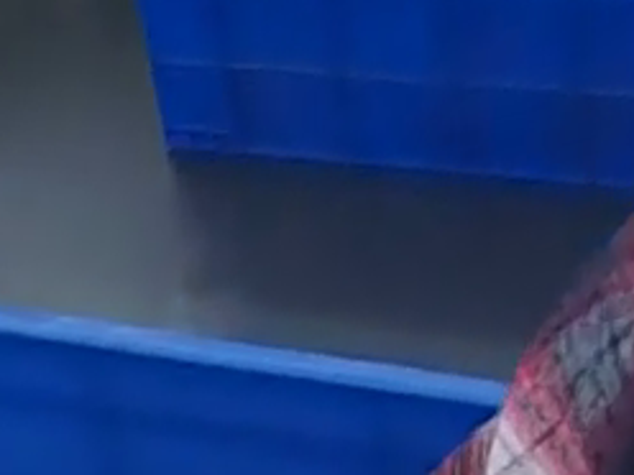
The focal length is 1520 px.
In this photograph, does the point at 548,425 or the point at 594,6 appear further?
the point at 594,6

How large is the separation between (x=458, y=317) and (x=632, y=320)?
160.9cm

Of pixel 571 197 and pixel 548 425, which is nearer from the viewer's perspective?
pixel 548 425

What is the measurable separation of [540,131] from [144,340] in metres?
0.877

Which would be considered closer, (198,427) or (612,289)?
(612,289)

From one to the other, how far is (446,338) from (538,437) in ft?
5.220

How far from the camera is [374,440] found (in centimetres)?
100.3

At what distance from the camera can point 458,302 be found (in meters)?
1.845

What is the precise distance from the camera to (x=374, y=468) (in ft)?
3.353

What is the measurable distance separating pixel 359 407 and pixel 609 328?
753 mm

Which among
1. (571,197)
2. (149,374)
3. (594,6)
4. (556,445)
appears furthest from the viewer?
(571,197)

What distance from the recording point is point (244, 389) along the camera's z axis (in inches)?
38.83

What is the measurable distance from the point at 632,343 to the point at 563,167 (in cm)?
161.3

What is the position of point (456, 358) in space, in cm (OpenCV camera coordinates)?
(16.5, 14.3, 180.1)

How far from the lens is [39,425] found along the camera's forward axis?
1.052m

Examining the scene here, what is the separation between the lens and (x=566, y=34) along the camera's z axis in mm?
1670

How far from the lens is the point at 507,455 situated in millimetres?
242

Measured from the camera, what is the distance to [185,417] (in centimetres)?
99.8

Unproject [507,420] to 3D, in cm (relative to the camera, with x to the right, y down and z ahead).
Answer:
(3.1, 2.9, 24.5)

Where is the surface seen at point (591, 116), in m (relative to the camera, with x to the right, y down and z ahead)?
(0.319, -0.141, 1.746)

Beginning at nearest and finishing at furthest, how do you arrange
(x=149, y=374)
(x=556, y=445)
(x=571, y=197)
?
(x=556, y=445), (x=149, y=374), (x=571, y=197)

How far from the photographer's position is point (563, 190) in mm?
1885

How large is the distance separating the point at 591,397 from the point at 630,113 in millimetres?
1552
